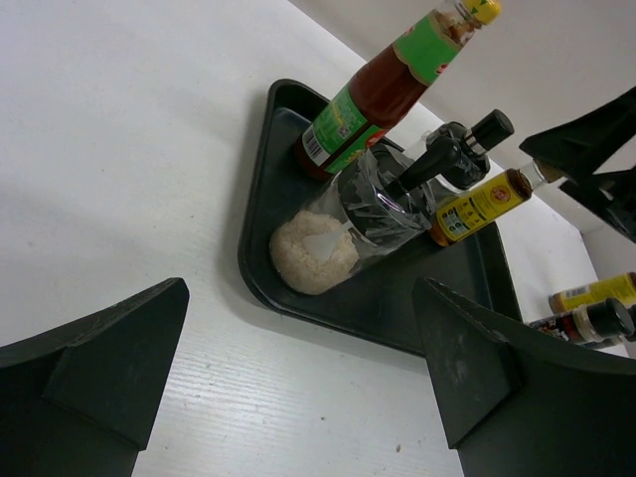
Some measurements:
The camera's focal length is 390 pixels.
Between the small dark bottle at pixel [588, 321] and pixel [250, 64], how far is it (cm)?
roughly 43.8 centimeters
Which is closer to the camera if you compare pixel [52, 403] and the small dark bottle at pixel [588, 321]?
pixel [52, 403]
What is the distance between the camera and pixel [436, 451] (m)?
roughly 0.307 meters
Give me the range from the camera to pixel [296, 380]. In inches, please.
roughly 10.3 inches
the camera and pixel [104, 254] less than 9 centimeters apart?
no
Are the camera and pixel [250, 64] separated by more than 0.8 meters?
no
